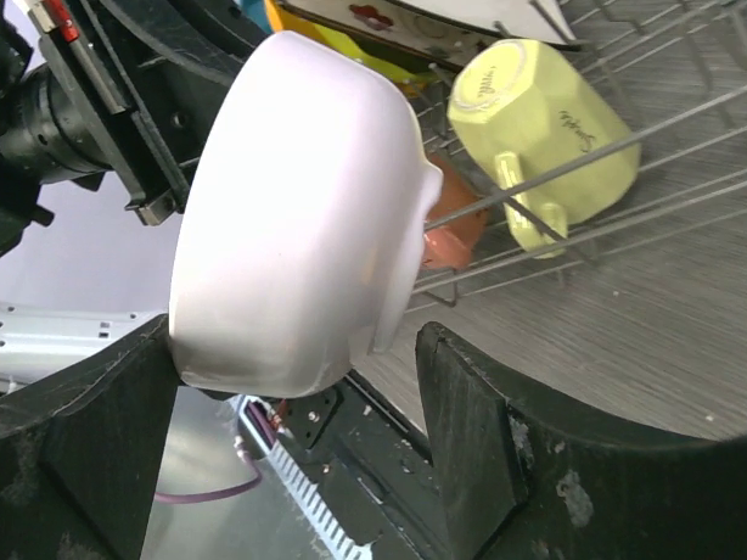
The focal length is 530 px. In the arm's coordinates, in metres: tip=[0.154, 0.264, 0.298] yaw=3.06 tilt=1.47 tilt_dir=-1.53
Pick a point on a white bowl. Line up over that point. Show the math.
White bowl: pixel (318, 182)
Going straight down, the gripper lands at: (662, 460)
Offset right in the picture ≈ 0.037 m (as if seen from straight overhead; perspective puts the point's pixel left of the landing spot)
Offset up in the picture ≈ 0.016 m
Picture right, in the arm's axes = (cos(yaw), sin(yaw)) = (cos(3.06), sin(3.06)) = (-0.997, 0.082)
Picture up, in the arm's axes = (-sin(yaw), cos(yaw)) = (-0.082, -0.997)
Move = offset right · picture right + offset up · picture up = 0.037 · (-0.997, 0.082) + 0.016 · (-0.082, -0.997) = (-0.038, -0.013) m
Goal = tip + move = (0.154, 0.264) + (-0.038, -0.013) = (0.116, 0.251) m
Distance to move = √((-0.038)² + (-0.013)²) = 0.040 m
Lined up already (within 0.02 m)? 0.040 ≥ 0.02, so no
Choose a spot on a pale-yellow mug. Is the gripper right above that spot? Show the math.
Pale-yellow mug: pixel (532, 118)
Going straight down, the gripper lands at: (662, 460)
Offset right in the picture ≈ 0.030 m (as if seen from straight overhead; perspective puts the point's pixel left of the landing spot)
Offset up in the picture ≈ 0.160 m
Picture right, in the arm's axes = (cos(yaw), sin(yaw)) = (cos(3.06), sin(3.06)) = (-0.997, 0.082)
Picture up, in the arm's axes = (-sin(yaw), cos(yaw)) = (-0.082, -0.997)
Move = offset right · picture right + offset up · picture up = 0.030 · (-0.997, 0.082) + 0.160 · (-0.082, -0.997) = (-0.043, -0.157) m
Goal = tip + move = (0.154, 0.264) + (-0.043, -0.157) = (0.111, 0.107) m
Distance to move = √((-0.043)² + (-0.157)²) = 0.163 m
Lined up (within 0.02 m)? 0.163 ≥ 0.02, so no
